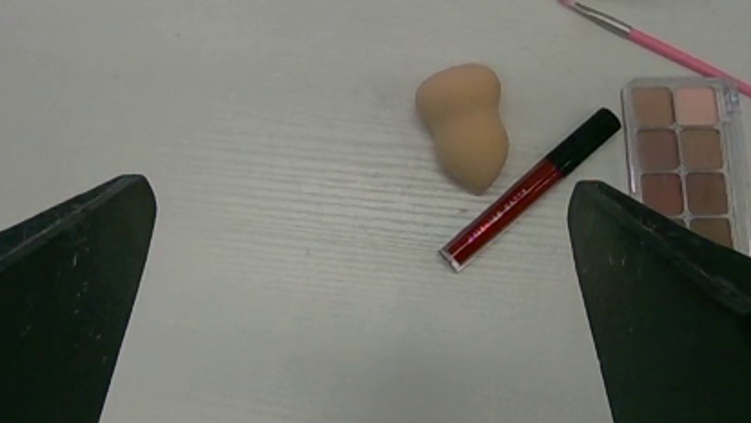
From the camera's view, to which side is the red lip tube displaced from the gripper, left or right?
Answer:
Right
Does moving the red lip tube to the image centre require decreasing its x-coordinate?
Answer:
Yes
